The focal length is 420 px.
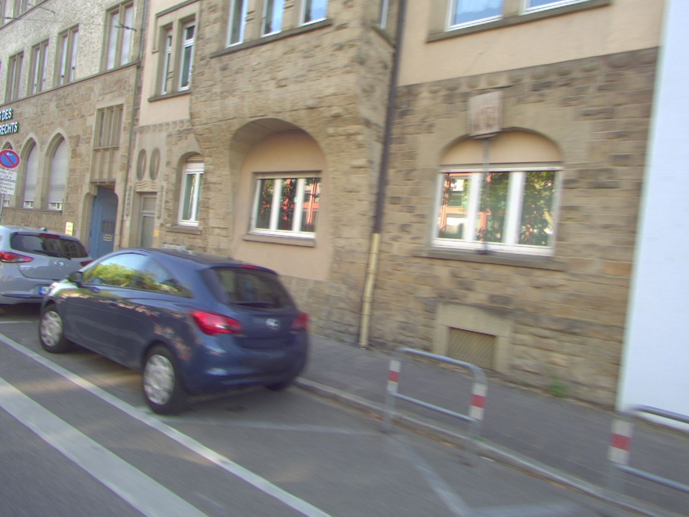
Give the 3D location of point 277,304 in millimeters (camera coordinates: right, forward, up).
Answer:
(-712, 4483, -473)

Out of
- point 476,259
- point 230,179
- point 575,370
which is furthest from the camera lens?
point 230,179

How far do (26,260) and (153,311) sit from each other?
14.5 ft

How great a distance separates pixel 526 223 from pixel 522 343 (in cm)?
192

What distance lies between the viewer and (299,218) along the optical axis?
9000 millimetres

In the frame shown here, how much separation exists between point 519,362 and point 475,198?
2627 millimetres

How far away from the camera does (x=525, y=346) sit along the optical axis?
6247mm

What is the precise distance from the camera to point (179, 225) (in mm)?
11820

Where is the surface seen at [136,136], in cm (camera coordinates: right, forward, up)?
(-631, 1294, 355)

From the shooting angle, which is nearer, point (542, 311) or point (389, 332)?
point (542, 311)

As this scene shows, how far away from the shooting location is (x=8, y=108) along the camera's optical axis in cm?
1935

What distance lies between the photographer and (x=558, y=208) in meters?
6.32

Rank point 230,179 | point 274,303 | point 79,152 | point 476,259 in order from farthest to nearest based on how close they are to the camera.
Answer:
point 79,152
point 230,179
point 476,259
point 274,303

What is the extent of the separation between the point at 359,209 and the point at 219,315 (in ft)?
14.4

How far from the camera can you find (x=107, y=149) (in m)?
14.1

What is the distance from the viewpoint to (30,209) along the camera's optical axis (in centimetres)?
1718

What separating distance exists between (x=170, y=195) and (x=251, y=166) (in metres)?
3.41

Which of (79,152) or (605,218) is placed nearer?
(605,218)

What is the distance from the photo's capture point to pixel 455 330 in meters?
6.94

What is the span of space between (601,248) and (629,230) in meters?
0.39

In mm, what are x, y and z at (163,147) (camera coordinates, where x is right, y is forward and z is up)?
(-5114, 12062, 3010)

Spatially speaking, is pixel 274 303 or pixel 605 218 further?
pixel 605 218

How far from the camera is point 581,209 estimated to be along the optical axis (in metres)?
6.03
